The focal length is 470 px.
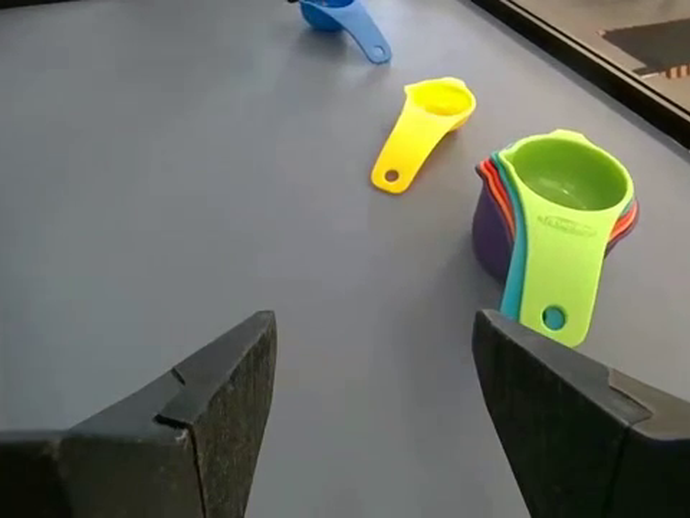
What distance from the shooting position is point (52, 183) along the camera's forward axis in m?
0.342

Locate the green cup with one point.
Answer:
[559, 194]

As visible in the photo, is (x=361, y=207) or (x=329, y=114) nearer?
(x=361, y=207)

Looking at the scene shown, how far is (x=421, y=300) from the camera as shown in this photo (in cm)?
29.2

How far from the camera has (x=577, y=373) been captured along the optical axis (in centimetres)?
7.4

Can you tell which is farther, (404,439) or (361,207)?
(361,207)

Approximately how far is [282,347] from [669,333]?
23.4 cm

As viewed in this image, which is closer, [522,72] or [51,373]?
[51,373]

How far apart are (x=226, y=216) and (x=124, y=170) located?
0.317ft

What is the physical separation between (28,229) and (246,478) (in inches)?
12.16

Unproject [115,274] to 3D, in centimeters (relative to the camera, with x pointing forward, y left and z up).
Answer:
(29.3, 14.4, -1.0)

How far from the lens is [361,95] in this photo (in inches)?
17.01

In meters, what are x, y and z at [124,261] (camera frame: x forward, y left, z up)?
(0.299, 0.142, -0.001)

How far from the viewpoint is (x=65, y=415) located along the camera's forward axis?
236 millimetres

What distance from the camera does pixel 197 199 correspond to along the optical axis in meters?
0.338

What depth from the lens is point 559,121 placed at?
420mm

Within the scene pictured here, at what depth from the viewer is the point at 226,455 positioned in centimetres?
7.1

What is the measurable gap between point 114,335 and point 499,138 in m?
0.331
